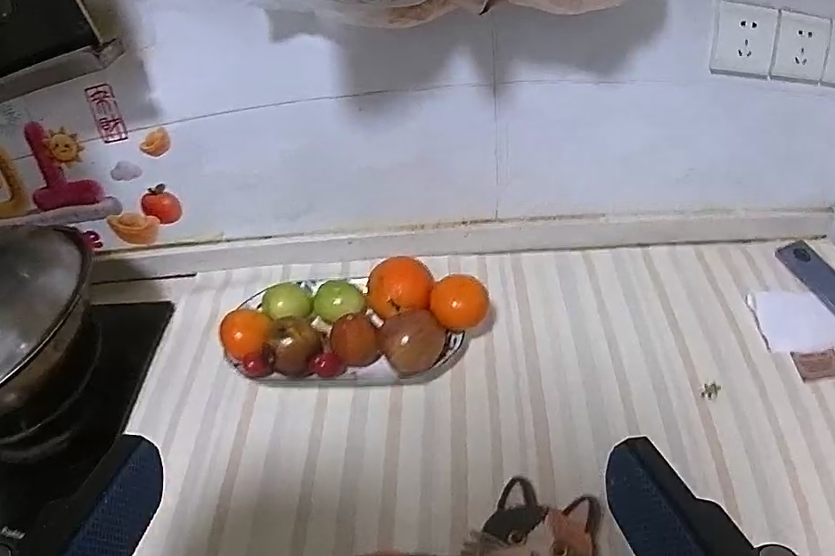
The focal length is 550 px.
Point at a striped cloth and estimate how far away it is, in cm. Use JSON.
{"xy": [601, 348], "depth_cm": 57.1}
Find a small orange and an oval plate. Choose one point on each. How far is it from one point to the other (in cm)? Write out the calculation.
Small orange: pixel (457, 300), depth ≈ 55.7 cm
Oval plate: pixel (358, 377), depth ≈ 57.6 cm
Difference in the image plane ≈ 13.0 cm
Depth difference = 57.6 - 55.7 = 1.9 cm
Distance = √(difference in the image plane² + depth difference²) = √(13.0² + 1.9²) = 13.1 cm
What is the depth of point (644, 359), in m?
0.550
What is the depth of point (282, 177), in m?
0.664
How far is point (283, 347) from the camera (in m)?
0.549
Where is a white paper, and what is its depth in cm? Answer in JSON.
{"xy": [794, 320], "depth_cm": 54.6}
